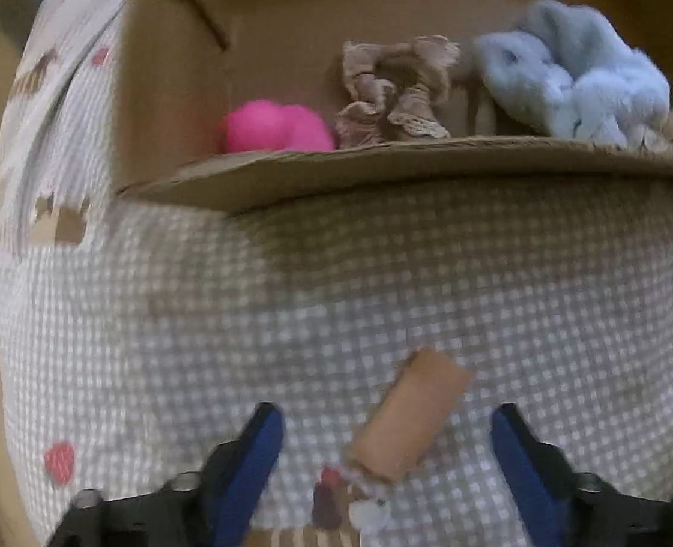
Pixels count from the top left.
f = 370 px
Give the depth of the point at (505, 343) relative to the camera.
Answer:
It's 0.132 meters away.
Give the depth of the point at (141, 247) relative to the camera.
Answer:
It's 0.150 meters away.
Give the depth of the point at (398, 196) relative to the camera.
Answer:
It's 0.143 meters away.
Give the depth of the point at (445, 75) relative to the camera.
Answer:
It's 0.139 meters away.
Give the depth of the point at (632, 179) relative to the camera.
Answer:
It's 0.135 meters away.
